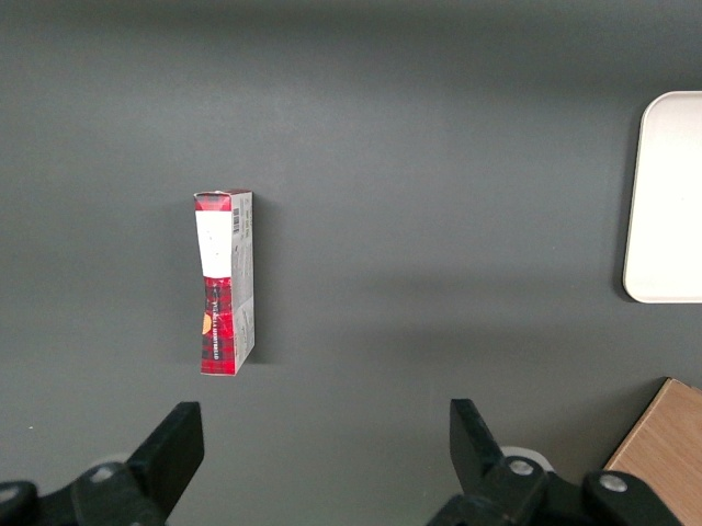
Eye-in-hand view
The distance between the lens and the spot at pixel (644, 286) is 55.9 cm.
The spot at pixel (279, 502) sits 61.5 cm from the camera.
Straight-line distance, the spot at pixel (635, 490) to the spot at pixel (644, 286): 57.0 cm.
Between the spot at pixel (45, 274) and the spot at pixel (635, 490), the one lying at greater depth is the spot at pixel (45, 274).
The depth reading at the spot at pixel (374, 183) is 53.4 cm.
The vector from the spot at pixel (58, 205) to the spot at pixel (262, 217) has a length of 25.7 cm.
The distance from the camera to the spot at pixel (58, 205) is 53.3 cm.
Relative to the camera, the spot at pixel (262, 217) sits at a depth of 54.0 cm.
